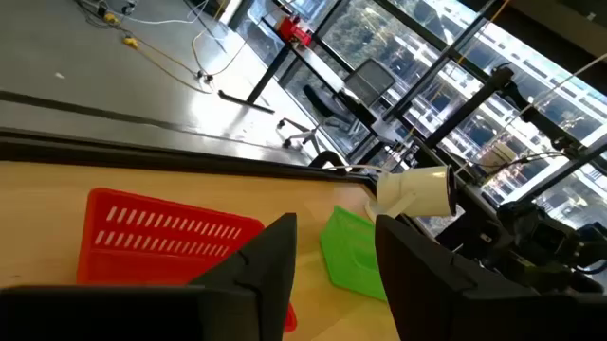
The red basket at pixel x=156, y=241 never gets reached by a sideways scan starting at the image centre if the scan goes which way, right or left?
=> right
If the left and right halves of the photo were swapped, would the part of the red basket at pixel x=156, y=241 end up in the left half?
=> no
